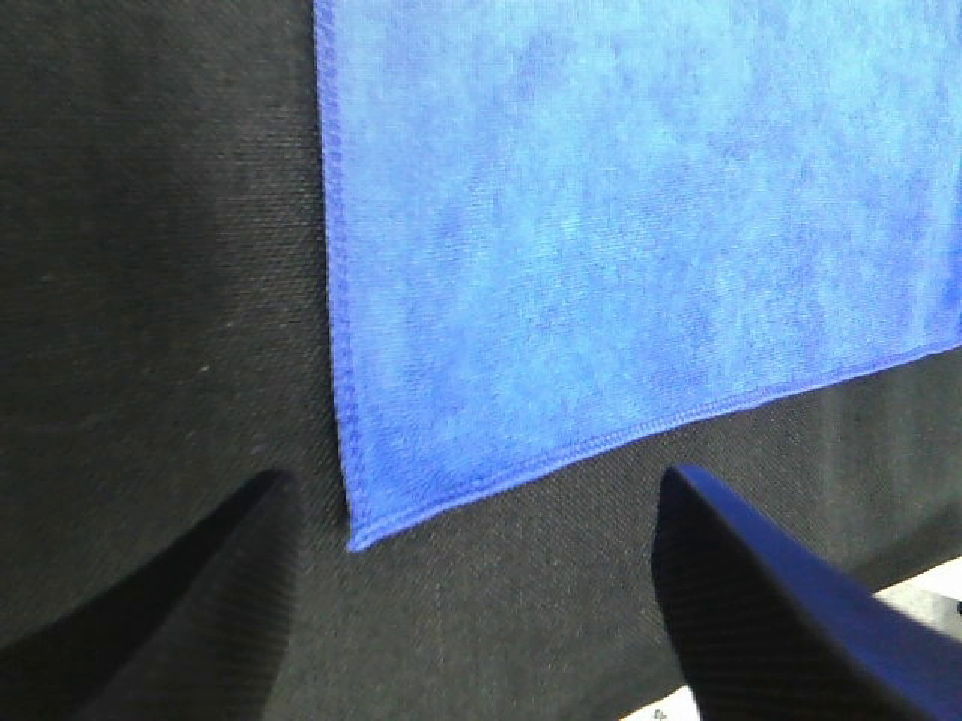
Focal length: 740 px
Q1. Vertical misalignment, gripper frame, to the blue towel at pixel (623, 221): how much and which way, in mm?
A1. up by 21 mm

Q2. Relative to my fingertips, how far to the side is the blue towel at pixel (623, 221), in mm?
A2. right by 48 mm

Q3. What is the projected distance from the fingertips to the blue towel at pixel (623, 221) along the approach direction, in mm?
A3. around 129 mm

